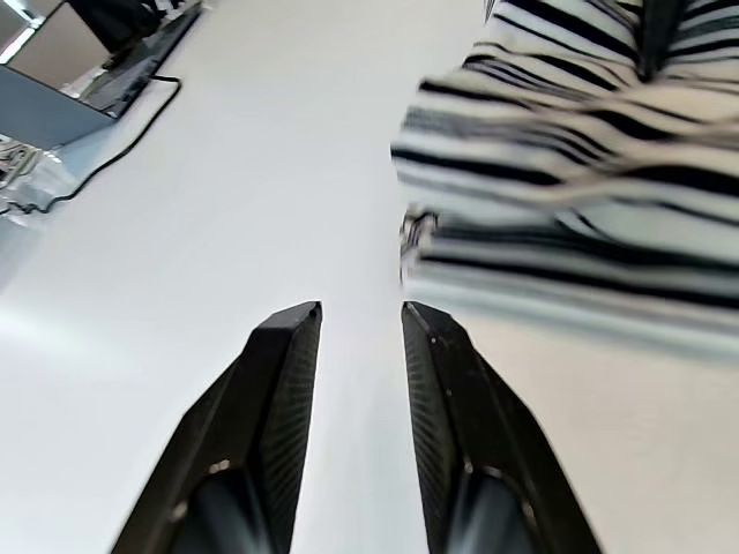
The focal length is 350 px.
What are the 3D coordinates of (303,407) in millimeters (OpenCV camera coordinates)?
(-15, 25, 77)

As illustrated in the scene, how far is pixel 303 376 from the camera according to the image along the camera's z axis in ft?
0.250

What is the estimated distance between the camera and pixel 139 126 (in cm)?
39.2

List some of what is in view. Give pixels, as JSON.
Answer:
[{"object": "cable", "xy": [137, 139]}]

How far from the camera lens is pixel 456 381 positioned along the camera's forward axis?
0.206 feet

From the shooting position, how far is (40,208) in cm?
43.2

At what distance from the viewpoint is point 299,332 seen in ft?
0.246

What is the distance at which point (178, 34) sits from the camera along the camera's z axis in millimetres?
535

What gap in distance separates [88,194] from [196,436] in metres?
0.426

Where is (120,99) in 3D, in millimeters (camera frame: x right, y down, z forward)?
(-341, -267, 472)

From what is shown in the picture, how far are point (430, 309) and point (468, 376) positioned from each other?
0.081ft

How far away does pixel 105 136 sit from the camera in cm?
43.8

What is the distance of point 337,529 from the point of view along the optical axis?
93 mm

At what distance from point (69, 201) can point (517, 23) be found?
0.459 m
